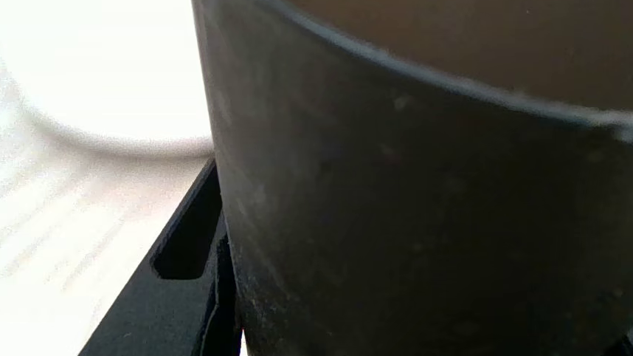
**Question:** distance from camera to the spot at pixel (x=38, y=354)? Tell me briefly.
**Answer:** Looks like 210 mm.

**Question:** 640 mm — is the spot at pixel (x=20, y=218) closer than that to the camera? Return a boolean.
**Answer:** True

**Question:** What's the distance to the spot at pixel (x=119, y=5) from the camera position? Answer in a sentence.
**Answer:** It's roughly 248 mm from the lens.

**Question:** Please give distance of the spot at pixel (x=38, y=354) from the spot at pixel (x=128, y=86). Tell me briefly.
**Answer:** ~146 mm

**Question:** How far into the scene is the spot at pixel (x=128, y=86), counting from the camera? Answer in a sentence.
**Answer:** I'd say 280 mm.

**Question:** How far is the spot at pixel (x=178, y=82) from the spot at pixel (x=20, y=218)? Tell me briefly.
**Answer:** About 111 mm, straight-line.

